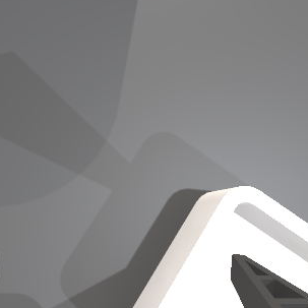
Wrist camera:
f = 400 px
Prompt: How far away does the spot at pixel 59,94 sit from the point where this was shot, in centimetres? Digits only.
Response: 15.1

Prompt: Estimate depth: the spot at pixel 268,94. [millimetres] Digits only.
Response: 173

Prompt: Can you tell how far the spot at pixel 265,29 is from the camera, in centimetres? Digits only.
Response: 17.8

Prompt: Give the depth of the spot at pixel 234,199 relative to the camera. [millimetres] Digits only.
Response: 136

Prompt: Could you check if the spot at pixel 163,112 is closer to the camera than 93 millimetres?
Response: no

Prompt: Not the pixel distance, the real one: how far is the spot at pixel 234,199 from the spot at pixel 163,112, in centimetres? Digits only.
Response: 4.6

